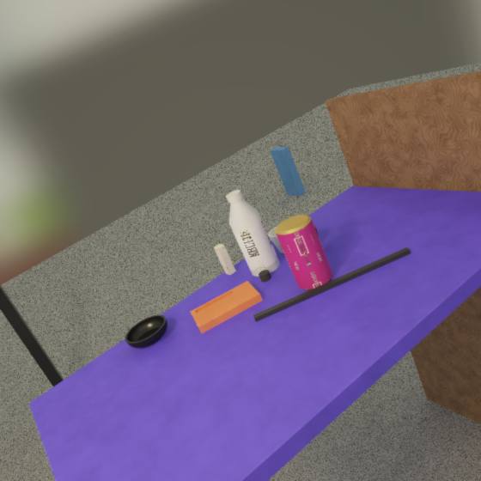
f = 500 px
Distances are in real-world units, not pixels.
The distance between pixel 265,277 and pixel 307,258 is 15 cm.
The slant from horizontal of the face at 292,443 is 89 degrees.
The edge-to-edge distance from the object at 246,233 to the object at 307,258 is 9 cm.
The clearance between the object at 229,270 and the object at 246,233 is 5 cm.
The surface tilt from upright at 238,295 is 90 degrees.
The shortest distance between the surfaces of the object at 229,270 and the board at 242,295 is 10 cm.
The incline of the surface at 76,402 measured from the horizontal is 0 degrees.
